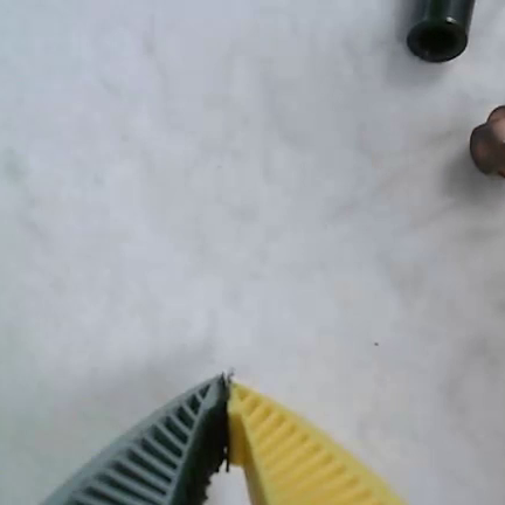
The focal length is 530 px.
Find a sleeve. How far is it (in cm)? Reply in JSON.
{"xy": [438, 25], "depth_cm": 16.2}
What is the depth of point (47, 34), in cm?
17.8
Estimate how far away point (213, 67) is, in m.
0.17
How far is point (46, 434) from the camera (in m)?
0.14
